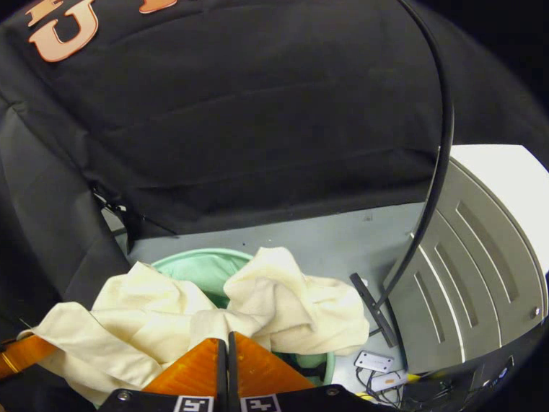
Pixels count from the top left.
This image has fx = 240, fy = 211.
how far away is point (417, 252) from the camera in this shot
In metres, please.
~0.536 metres
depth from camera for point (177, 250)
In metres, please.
~1.018 metres
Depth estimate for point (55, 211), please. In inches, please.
~22.7 inches
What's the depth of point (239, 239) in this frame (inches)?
~40.8 inches
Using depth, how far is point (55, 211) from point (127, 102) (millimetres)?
~550 millimetres
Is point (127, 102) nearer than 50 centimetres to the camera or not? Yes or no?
no
